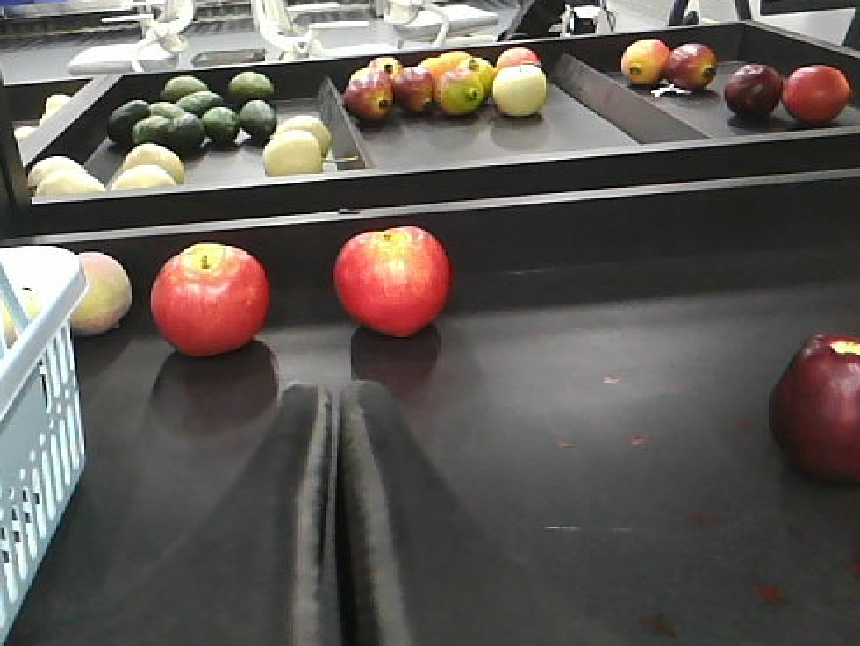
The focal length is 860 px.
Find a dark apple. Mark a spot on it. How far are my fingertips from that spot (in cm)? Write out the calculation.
Where the fingertips would meet: at (329, 449), depth ≈ 12.0 cm
Dark apple: at (834, 399), depth ≈ 49.3 cm
Ahead = object depth − fingertip depth = 49.3 − 12.0 = 37.3 cm
Right of the fingertips ≈ 28.6 cm
Down from the fingertips ≈ 6.4 cm
Total distance = √(ahead² + right² + down²) = √(37.3² + 28.6² + 6.4²) = 47.4 cm
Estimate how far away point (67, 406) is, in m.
0.545
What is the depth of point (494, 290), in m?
0.806
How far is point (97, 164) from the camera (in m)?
1.277
